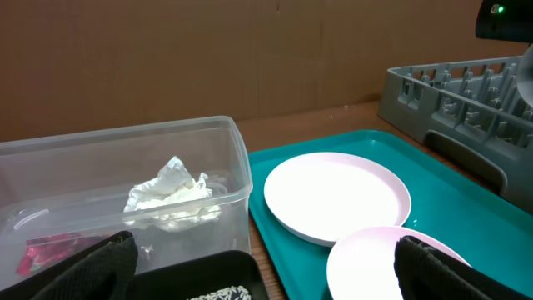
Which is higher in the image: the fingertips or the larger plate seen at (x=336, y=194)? the larger plate seen at (x=336, y=194)
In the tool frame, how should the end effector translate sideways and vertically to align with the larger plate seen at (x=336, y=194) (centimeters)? 9.4 centimetres to the right and 14.5 centimetres down
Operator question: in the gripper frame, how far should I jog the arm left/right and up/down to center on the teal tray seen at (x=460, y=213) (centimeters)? 24.1 centimetres to the right and 14.6 centimetres down
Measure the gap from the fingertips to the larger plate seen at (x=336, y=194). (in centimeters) 29.3 centimetres
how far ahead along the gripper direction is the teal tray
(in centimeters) 19.7 centimetres
